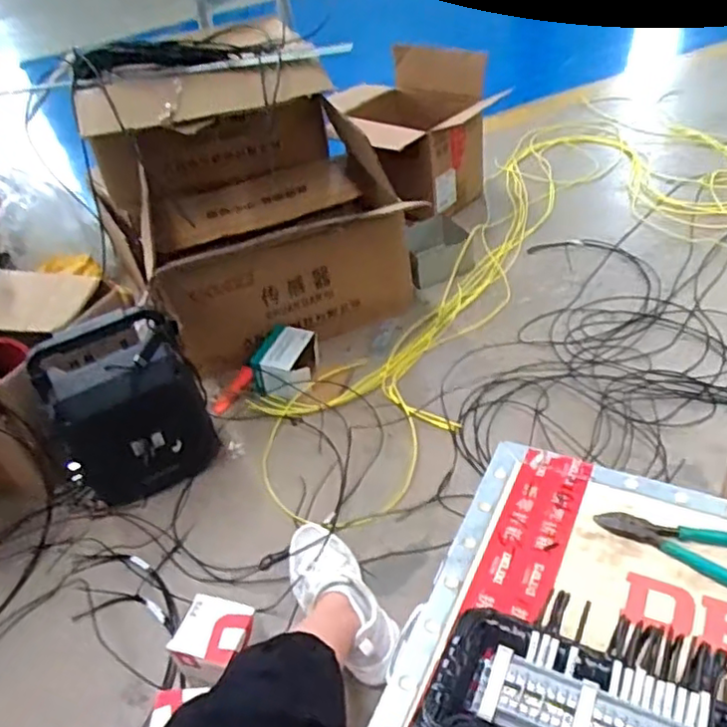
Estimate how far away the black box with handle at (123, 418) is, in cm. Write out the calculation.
Edge pixels: (92, 319), (157, 493)
Actual size ≈ 30.9 cm
Apparent size = √((157 - 92)² + (493 - 319)²) = 186 px
Focal length ≈ 650 px
Distance = focal length × actual size / apparent size = 650 × 30.9 / 186 = 108.0 cm
